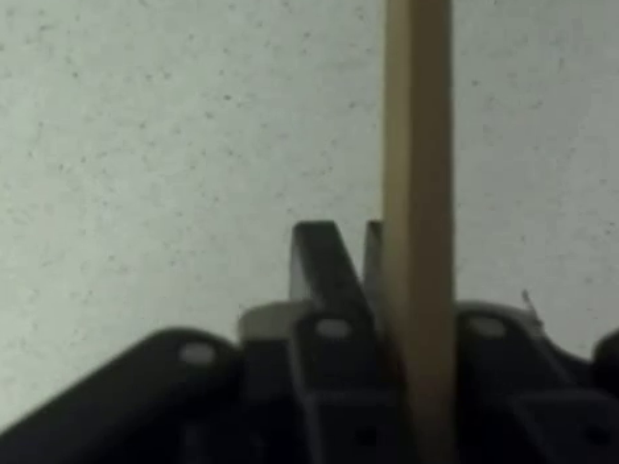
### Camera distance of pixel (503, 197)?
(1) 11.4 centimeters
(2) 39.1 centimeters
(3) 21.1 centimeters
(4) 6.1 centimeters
2

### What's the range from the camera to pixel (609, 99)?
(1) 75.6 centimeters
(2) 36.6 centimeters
2

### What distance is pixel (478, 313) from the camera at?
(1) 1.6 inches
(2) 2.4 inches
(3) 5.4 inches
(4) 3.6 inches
3

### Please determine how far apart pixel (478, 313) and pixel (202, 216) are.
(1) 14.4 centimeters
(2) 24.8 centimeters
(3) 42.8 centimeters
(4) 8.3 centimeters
2

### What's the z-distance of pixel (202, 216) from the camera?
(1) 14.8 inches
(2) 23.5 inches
1

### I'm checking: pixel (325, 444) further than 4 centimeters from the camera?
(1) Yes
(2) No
1

